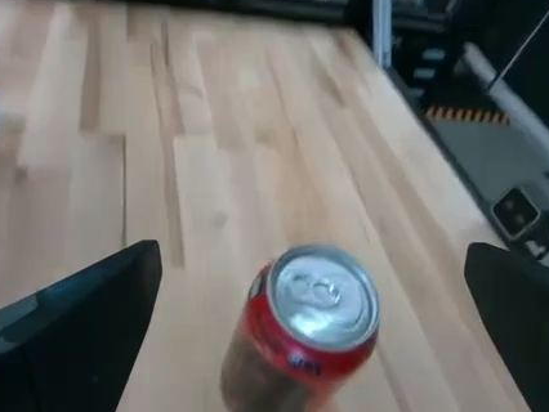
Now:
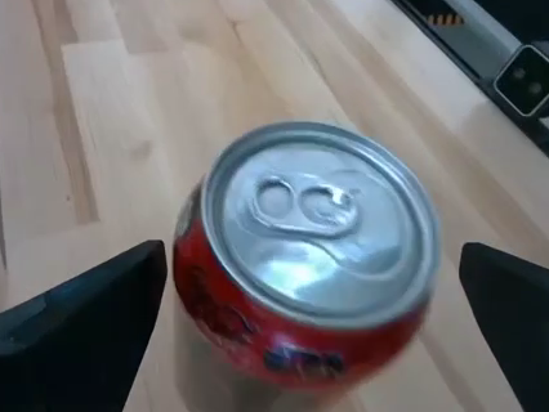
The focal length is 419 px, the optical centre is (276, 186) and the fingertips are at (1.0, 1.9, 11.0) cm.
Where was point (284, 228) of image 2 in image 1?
[303, 300]
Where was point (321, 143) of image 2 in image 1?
[330, 258]
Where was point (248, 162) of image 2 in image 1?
[293, 264]
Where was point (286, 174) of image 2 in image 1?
[307, 274]
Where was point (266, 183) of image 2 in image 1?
[297, 276]
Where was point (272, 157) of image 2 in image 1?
[304, 263]
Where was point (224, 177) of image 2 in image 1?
[282, 269]
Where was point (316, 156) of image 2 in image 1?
[325, 264]
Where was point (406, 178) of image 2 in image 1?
[369, 281]
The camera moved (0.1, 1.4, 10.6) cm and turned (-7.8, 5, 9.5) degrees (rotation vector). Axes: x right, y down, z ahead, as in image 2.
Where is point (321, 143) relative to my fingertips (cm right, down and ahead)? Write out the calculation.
Match in image 1: (330, 258)
Lens distortion: small
With the camera's turn undone = (330, 258) rotated by (7.8, -5, -9.5) degrees = (299, 193)
Parallax in y = 193 - 143 = 50 px
Pixels from centre = 193 - 186 = 7 px
Depth = (focal length * move down - pixels from centre * move ahead) / parallax = (419 * 1.4 - 7 * 10.6) / 50 = (586.6 - 74.2) / 50 = 512.4 / 50 = 10.2 cm
Right of the camera = (x - centre x) * depth / focal length = (321 - 276) * 10.2 / 419 = 1.1 cm
Down from the camera = (y - centre y) * depth / focal length = (143 - 186) * 10.2 / 419 = -1.0 cm
Offset = (right, down, depth) - fingertips = (1.1, -1.0, 10.2) - (1.0, 1.9, 11.0) = (0.1, -2.9, -0.8) cm
Would closing now pinch that exact spot? no
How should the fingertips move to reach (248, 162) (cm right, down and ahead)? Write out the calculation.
Match in image 1: (293, 264)
Lens distortion: small
With the camera's turn undone = (293, 264) rotated by (7.8, -5, -9.5) degrees = (264, 205)
Parallax in y = 205 - 162 = 43 px
Pixels from centre = 205 - 186 = 19 px
Depth = (focal length * move down - pixels from centre * move ahead) / parallax = (419 * 1.4 - 19 * 10.6) / 43 = (586.6 - 201.4) / 43 = 385.2 / 43 = 9.0 cm
Right of the camera = (x - centre x) * depth / focal length = (248 - 276) * 9.0 / 419 = -0.6 cm
Down from the camera = (y - centre y) * depth / focal length = (162 - 186) * 9.0 / 419 = -0.5 cm
Offset = (right, down, depth) - fingertips = (-0.6, -0.5, 9.0) - (1.0, 1.9, 11.0) = (-1.6, -2.4, -2.0) cm
Would closing now pinch that exact spot? no
